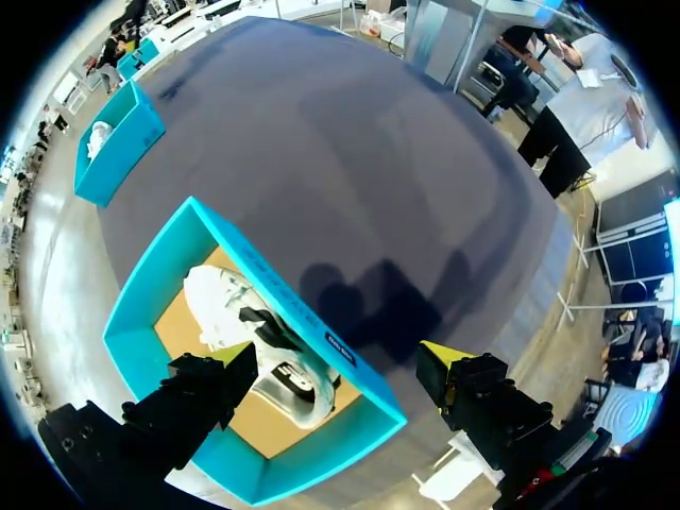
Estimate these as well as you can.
The spot at pixel column 362, row 151 has a depth from the camera of 0.391 metres.
Comparing how far the spot at pixel column 409, row 87 and the spot at pixel column 243, row 304 are from the camera, the farther is the spot at pixel column 409, row 87.
Out of the spot at pixel column 156, row 183 and the spot at pixel column 166, row 272, the one further from the camera is the spot at pixel column 156, row 183.
From the lens, the spot at pixel column 339, row 70 is about 0.431 metres away.
